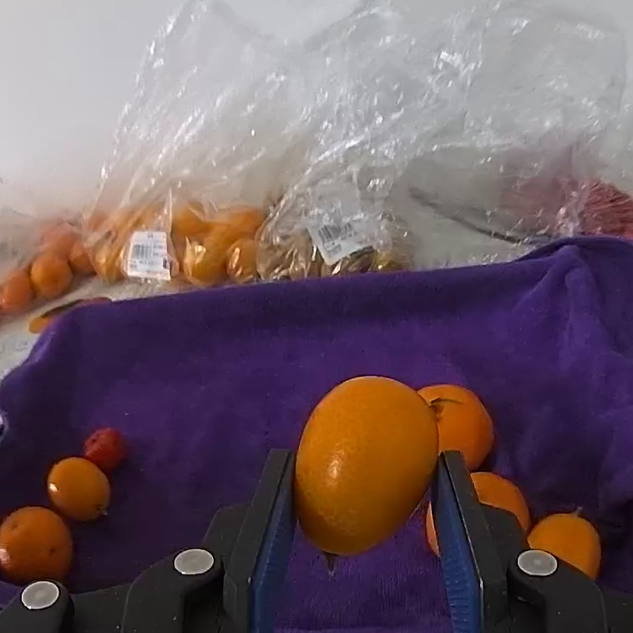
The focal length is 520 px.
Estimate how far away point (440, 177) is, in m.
0.306
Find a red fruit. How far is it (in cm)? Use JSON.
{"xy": [107, 450], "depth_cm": 23.6}
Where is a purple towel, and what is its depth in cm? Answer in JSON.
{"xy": [210, 378], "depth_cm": 29.5}
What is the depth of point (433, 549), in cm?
18.3
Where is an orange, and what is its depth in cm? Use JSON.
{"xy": [367, 453], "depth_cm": 10.5}
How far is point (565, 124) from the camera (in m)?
0.254
